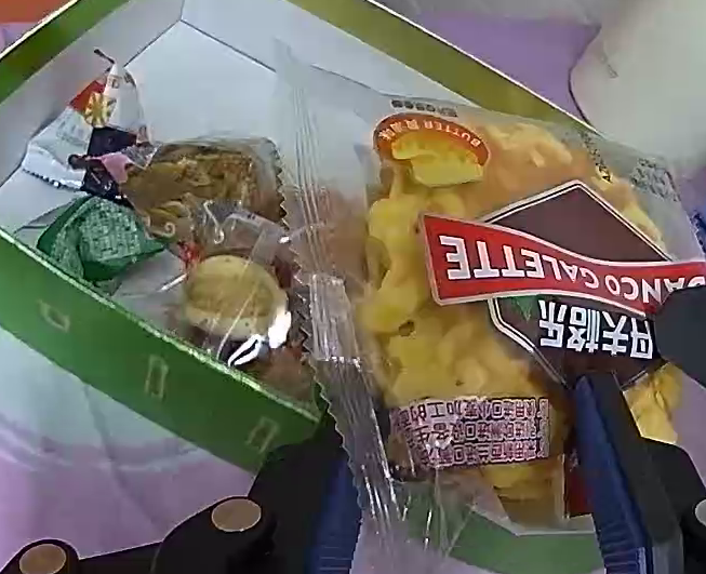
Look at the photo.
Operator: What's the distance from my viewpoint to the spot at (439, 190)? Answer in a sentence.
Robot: Relative to the camera, the spot at (439, 190) sits at a depth of 12.4 cm.
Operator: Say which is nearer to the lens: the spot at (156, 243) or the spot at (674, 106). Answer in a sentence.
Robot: For the spot at (156, 243) versus the spot at (674, 106), closer to the camera is the spot at (156, 243).
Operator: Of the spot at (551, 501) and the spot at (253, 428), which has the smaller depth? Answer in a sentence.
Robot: Depth-wise, of the spot at (551, 501) and the spot at (253, 428), the nearer is the spot at (551, 501).
